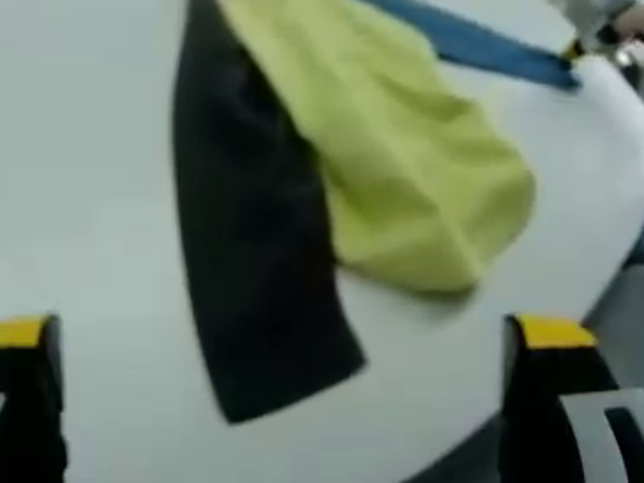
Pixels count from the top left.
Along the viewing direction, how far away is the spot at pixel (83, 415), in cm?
16.8
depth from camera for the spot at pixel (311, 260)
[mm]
236
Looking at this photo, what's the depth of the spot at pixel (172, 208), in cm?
23.4
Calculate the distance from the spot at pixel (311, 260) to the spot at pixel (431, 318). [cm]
9.3
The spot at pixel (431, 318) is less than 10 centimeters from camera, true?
No
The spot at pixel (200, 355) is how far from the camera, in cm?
20.3
